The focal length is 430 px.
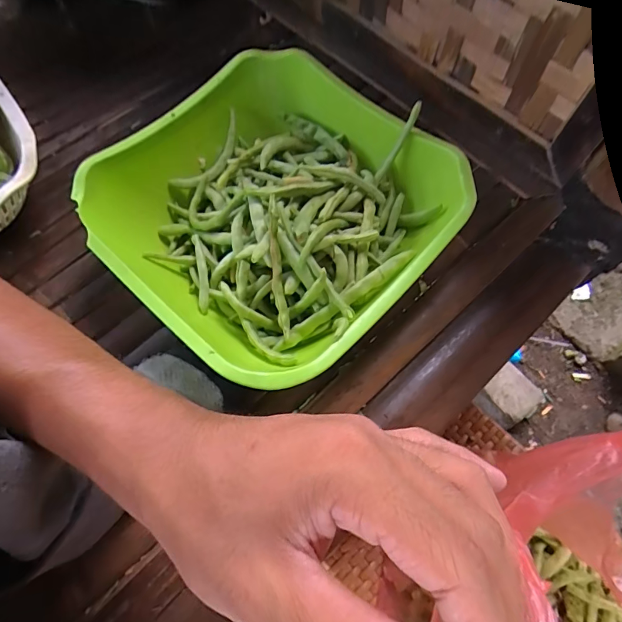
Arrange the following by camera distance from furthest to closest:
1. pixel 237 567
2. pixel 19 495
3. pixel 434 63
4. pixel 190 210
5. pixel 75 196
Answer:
pixel 434 63
pixel 190 210
pixel 75 196
pixel 19 495
pixel 237 567

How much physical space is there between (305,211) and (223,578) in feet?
0.959

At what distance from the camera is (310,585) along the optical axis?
122mm

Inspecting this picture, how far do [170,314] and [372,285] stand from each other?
16.4 cm

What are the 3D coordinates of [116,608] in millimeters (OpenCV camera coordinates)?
(-146, 224, 325)

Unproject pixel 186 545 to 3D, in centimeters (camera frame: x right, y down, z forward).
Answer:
(-3.8, 7.2, 13.2)

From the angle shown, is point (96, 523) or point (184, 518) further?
point (96, 523)

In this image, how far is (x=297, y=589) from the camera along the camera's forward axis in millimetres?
121

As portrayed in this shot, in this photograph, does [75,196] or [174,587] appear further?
[75,196]

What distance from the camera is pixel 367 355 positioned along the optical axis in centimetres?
40.0

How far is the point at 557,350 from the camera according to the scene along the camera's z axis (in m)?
1.086

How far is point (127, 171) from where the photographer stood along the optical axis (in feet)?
1.368

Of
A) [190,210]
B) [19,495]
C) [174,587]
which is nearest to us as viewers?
[19,495]

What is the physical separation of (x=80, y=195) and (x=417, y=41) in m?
0.398

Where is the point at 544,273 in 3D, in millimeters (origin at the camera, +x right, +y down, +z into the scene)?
(242, -39, 448)

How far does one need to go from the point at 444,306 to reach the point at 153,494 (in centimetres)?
34.9

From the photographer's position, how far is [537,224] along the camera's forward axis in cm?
46.1

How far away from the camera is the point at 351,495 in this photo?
0.120m

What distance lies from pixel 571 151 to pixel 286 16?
0.430m

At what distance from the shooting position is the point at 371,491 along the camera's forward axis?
0.118 meters

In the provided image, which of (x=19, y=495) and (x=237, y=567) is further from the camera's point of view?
(x=19, y=495)

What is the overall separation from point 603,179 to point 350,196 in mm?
248

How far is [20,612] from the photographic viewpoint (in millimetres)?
328
